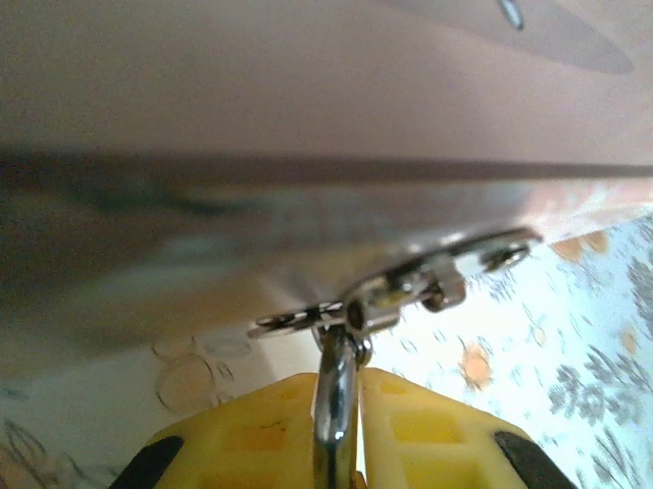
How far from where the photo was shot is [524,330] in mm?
170

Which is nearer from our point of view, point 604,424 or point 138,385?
point 138,385

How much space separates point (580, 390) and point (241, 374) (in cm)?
16.2

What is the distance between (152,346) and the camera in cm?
8.8

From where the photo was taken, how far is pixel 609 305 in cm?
22.4

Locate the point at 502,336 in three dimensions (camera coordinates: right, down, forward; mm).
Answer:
(70, 37, 160)

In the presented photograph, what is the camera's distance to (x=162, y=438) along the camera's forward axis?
0.063m

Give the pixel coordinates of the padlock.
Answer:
(336, 402)

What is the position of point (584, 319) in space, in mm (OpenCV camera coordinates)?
(130, 38, 202)

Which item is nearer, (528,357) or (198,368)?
(198,368)

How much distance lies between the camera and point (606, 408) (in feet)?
0.612

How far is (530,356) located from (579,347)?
44 mm

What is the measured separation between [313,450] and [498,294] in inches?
5.12

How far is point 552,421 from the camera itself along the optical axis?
6.31 inches

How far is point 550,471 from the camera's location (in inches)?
2.12

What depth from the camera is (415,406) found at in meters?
0.072

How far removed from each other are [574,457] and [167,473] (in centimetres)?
17.2
